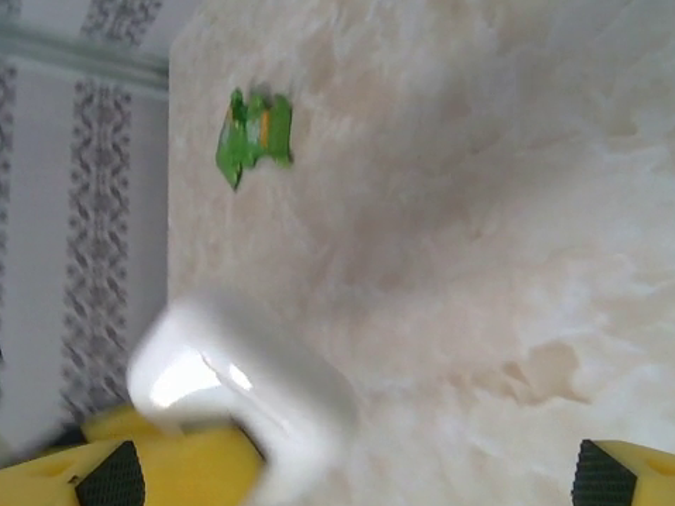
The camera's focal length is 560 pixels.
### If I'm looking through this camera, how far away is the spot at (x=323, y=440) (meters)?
0.136 m

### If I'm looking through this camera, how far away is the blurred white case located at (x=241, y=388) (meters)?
0.134 m

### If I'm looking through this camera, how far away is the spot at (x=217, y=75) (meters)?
0.587 m

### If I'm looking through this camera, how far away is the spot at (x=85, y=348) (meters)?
0.667 m

